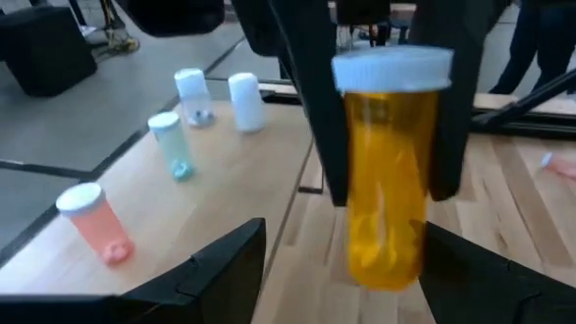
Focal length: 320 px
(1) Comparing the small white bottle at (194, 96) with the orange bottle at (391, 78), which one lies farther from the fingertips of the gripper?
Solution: the small white bottle
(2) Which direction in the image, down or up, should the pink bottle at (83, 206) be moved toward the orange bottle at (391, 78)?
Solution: up
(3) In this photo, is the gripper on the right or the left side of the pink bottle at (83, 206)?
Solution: right
